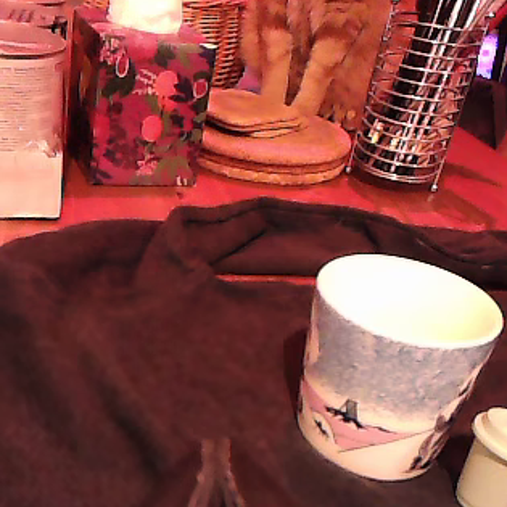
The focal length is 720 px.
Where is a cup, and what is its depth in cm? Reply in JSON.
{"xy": [367, 403], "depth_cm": 28.9}
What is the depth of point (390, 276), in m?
0.328
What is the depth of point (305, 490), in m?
0.298
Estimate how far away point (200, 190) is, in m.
0.589
